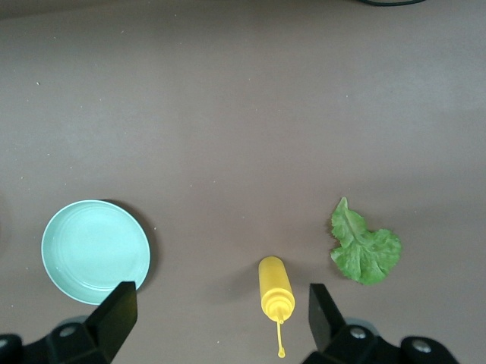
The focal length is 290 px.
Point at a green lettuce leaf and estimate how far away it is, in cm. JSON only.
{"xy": [367, 254], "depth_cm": 53.3}
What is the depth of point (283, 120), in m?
0.516
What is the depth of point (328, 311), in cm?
11.9
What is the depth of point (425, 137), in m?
0.515
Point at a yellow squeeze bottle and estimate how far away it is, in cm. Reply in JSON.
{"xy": [276, 291], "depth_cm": 41.4}
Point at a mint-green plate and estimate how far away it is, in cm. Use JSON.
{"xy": [95, 244], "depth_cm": 54.4}
